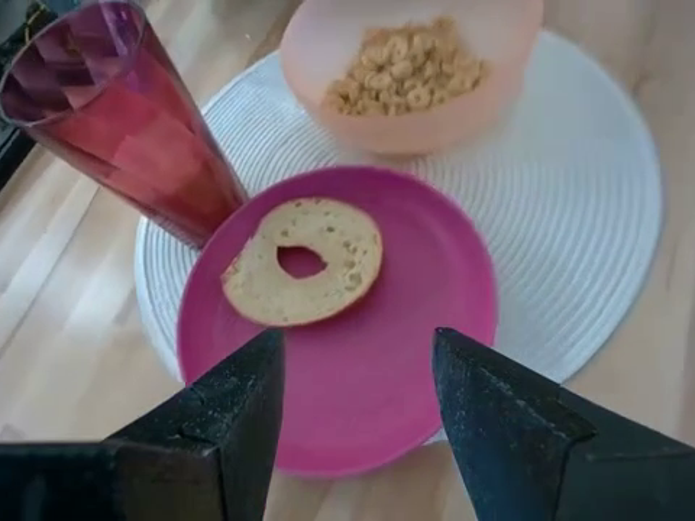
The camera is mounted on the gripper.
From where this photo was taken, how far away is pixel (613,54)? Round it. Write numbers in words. thirty-four centimetres
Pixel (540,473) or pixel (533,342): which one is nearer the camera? pixel (540,473)
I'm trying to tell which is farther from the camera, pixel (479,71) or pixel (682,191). pixel (479,71)
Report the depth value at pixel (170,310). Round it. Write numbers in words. thirty-four centimetres
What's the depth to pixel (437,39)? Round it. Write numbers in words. thirty-six centimetres
